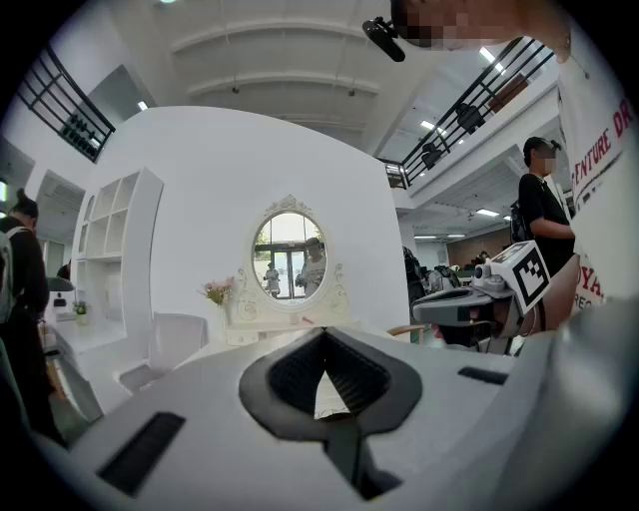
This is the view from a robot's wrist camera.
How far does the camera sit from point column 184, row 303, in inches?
About 30.0 in from the camera.

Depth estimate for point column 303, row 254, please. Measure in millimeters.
I'd estimate 963 mm.

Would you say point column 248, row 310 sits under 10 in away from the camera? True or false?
false

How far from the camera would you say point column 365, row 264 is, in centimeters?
Somewhere near 98.8 cm.

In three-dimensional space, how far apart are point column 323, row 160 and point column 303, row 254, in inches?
Estimated: 29.7 in.

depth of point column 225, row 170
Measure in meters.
I'd estimate 0.931 m.

